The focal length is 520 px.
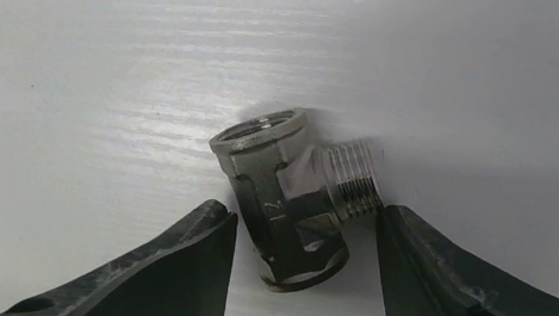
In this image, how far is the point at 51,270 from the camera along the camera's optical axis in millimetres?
176

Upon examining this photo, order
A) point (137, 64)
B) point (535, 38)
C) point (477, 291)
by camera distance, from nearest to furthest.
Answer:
1. point (477, 291)
2. point (535, 38)
3. point (137, 64)

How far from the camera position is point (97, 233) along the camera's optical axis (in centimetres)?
16.7

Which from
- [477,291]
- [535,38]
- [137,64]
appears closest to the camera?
[477,291]

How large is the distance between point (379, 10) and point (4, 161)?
125 millimetres

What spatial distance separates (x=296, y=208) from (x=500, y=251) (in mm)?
60

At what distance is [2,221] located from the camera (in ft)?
0.573

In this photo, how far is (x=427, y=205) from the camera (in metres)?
0.141

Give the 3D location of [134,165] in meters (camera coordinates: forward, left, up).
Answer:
(0.157, 0.043, -0.002)

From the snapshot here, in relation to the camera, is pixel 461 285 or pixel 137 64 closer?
pixel 461 285

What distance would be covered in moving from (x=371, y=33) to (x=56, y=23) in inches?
3.55

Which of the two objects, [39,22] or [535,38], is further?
[39,22]

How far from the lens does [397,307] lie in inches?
4.39

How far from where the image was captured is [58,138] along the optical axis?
0.161 metres

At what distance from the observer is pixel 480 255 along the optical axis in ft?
0.465

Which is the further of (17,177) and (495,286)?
(17,177)

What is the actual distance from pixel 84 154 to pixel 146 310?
93 millimetres

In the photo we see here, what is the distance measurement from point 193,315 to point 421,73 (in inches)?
3.19

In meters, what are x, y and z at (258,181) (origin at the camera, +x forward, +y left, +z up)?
(0.130, 0.005, -0.006)

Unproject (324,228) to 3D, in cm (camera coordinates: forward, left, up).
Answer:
(13.4, -1.2, -1.8)

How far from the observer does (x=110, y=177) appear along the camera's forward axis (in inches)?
6.31

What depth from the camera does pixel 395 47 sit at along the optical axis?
0.431 feet
